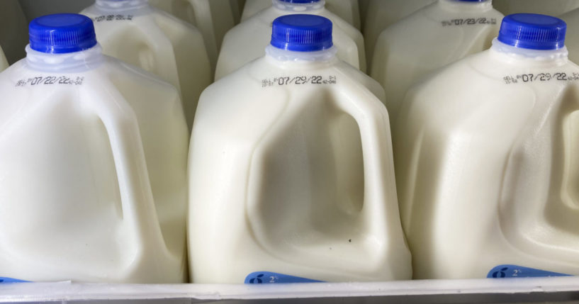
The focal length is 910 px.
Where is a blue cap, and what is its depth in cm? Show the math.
Location: (62, 33)
Endpoints: (28, 34), (93, 32)
Apparent size = sqrt((93 - 28)**2 + (34 - 32)**2) = 65 px
Real size ~ 4.1 cm
Depth = focal length * real size / apparent size = 910 * 4.1 / 65 = 57.4 cm
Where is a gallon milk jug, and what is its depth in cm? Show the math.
Location: (294, 170)
Endpoints: (290, 15), (296, 280)
Apparent size = sqrt((296 - 290)**2 + (280 - 15)**2) = 265 px
Real size ~ 17.3 cm
Depth = focal length * real size / apparent size = 910 * 17.3 / 265 = 59.4 cm
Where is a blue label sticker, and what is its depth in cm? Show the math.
Location: (520, 272)
Endpoints: (489, 271), (570, 275)
Apparent size = sqrt((570 - 489)**2 + (275 - 271)**2) = 81 px
Real size ~ 5.4 cm
Depth = focal length * real size / apparent size = 910 * 5.4 / 81 = 60.7 cm
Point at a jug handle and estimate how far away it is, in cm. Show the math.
Location: (127, 164)
Endpoints: (99, 77), (153, 251)
Apparent size = sqrt((153 - 99)**2 + (251 - 77)**2) = 182 px
Real size ~ 11.4 cm
Depth = focal length * real size / apparent size = 910 * 11.4 / 182 = 57.0 cm
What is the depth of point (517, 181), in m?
0.587
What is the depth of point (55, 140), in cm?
56.5
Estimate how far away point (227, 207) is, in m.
0.582
